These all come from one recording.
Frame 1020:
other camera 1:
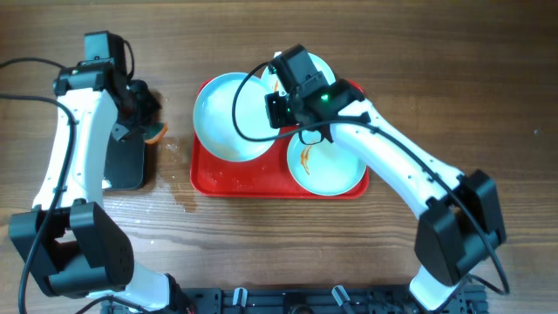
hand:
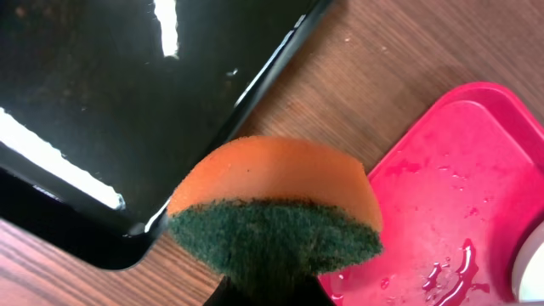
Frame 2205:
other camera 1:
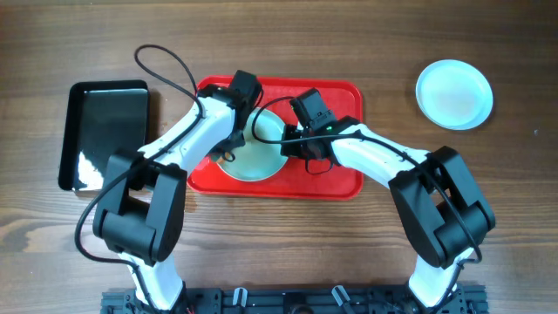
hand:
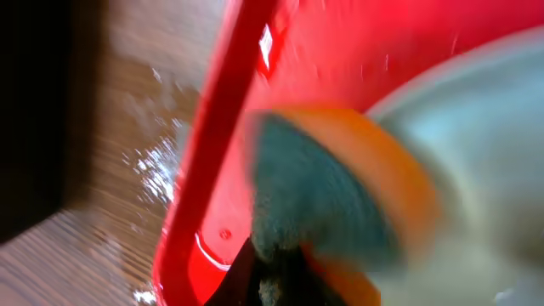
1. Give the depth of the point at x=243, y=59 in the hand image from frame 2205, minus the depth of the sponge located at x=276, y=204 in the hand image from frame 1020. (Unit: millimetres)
55 millimeters.
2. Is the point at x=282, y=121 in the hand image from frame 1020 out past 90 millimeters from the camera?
Yes.
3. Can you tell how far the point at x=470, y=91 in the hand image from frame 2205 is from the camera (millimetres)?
Roughly 98 millimeters.
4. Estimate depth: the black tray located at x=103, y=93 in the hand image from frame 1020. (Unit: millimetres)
Roughly 196 millimeters.
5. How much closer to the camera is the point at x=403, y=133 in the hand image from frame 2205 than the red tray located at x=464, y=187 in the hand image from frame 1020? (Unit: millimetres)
136 millimeters.
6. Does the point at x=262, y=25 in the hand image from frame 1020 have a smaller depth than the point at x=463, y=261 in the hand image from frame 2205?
No.
